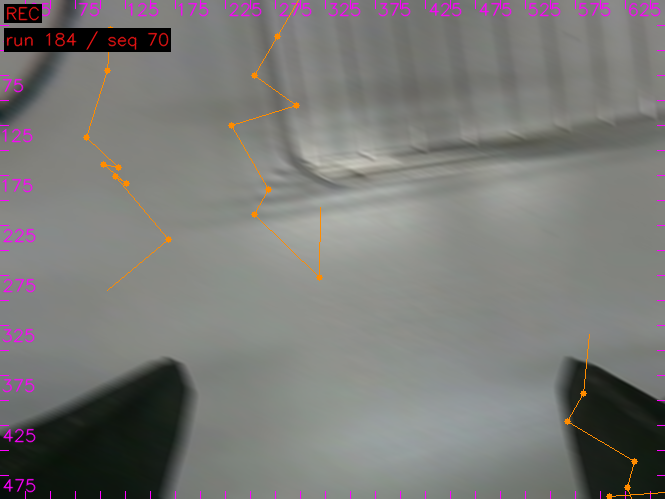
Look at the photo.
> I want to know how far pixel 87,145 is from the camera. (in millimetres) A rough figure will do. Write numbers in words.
three hundred forty-one millimetres
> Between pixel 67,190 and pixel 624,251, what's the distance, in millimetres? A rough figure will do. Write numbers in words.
three hundred twenty-seven millimetres
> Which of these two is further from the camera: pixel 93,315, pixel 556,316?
pixel 556,316
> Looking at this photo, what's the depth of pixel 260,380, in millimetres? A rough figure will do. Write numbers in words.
three hundred fifty-nine millimetres
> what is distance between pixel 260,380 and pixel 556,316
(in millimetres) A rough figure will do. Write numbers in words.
one hundred eighty-five millimetres
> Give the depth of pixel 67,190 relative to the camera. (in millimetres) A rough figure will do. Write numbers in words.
three hundred thirty-nine millimetres
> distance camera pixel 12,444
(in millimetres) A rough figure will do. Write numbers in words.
ninety-eight millimetres
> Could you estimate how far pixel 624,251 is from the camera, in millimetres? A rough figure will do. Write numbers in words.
four hundred four millimetres
